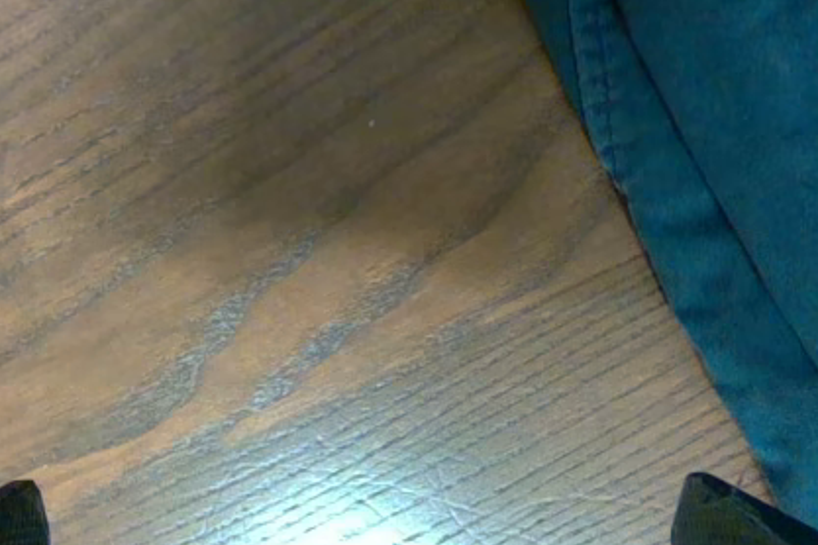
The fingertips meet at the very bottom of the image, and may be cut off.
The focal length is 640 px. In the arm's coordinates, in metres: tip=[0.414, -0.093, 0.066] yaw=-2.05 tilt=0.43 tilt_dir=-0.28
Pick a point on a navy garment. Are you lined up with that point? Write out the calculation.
Navy garment: pixel (773, 71)
Spot straight below the gripper: (381, 425)
Offset right in the picture ~ 0.095 m
Offset up in the picture ~ 0.090 m
Picture right, in the arm's axes = (cos(yaw), sin(yaw)) = (cos(-2.05), sin(-2.05)) = (-0.461, -0.887)
Picture up, in the arm's axes = (-sin(yaw), cos(yaw)) = (0.887, -0.461)
Move = offset right * picture right + offset up * picture up = 0.095 * (-0.461, -0.887) + 0.090 * (0.887, -0.461) = (0.036, -0.126) m
New position = tip + move = (0.414, -0.093) + (0.036, -0.126) = (0.450, -0.219) m
Distance to move = sqrt(0.036**2 + (-0.126)**2) = 0.131 m
Lined up (within 0.02 m)? 0.131 >= 0.02, so no
